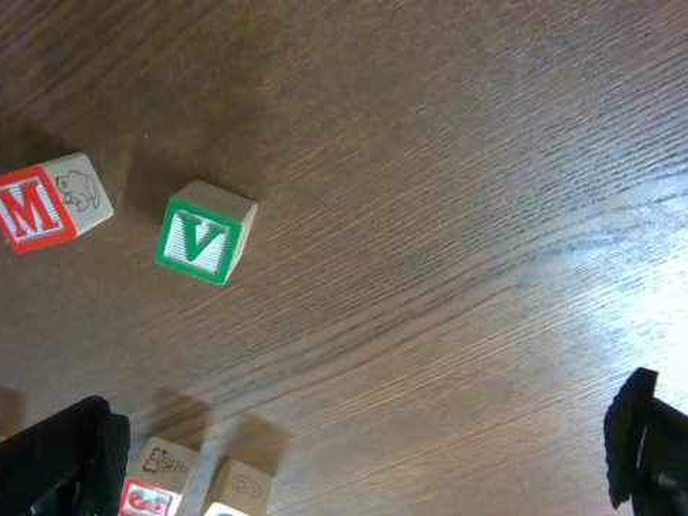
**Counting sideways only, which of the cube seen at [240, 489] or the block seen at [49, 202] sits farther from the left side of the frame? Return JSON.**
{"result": "the cube"}

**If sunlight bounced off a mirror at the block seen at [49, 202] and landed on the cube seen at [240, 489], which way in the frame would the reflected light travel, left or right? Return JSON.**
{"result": "right"}

